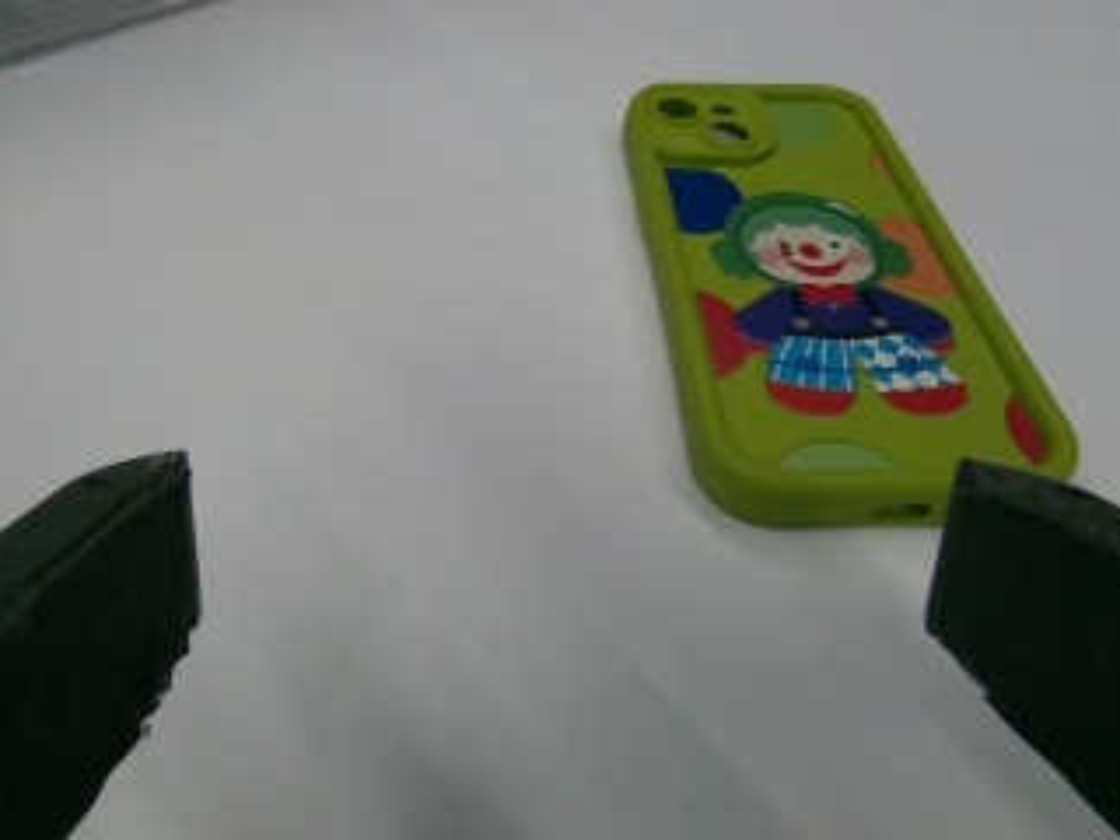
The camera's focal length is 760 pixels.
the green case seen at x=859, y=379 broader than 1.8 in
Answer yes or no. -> Yes.
